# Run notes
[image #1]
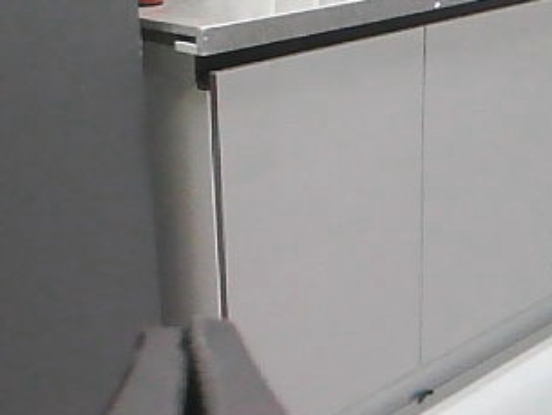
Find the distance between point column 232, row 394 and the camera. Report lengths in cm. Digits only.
9.4
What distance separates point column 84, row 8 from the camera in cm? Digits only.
90.9
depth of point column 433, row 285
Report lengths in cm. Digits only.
153.8
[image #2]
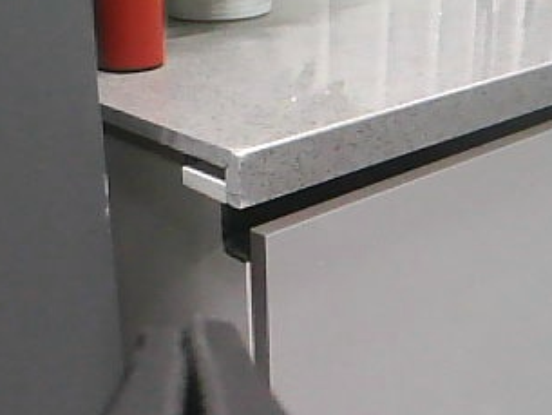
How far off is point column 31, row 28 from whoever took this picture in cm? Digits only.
49.9
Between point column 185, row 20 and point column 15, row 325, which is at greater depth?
point column 185, row 20
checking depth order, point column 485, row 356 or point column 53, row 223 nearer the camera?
point column 53, row 223
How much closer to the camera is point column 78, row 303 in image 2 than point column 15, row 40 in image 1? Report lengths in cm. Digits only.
28.1
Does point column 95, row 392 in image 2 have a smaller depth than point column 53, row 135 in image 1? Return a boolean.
true
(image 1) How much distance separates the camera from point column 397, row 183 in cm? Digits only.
142.2
